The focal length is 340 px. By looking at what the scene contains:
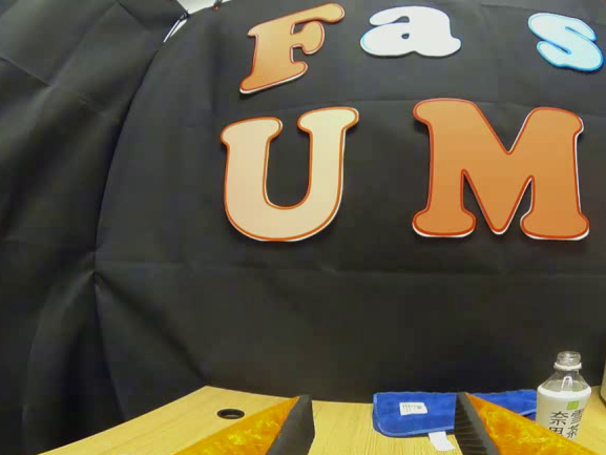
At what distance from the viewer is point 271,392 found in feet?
2.228

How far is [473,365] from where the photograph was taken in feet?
1.795

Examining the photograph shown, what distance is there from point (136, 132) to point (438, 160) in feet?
2.442

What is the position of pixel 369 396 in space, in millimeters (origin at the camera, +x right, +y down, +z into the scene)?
(123, 401, 611)

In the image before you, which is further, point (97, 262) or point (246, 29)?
point (246, 29)

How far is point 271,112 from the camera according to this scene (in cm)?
76.2

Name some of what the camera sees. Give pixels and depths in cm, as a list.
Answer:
- bottle (563,400): 20.4 cm

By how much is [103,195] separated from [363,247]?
0.657 meters

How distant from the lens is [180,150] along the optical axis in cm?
80.0

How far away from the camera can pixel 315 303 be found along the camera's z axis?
66.6 cm

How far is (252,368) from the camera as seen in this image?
69.6 cm

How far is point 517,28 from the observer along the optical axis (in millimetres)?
588

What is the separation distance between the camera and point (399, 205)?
0.634m

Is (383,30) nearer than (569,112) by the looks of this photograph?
No

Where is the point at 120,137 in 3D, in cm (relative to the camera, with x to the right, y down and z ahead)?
(-49.8, -27.6, 77.4)

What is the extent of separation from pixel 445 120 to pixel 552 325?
52.8 centimetres

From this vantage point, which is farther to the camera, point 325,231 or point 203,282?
point 203,282

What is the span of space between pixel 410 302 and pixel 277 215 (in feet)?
1.113
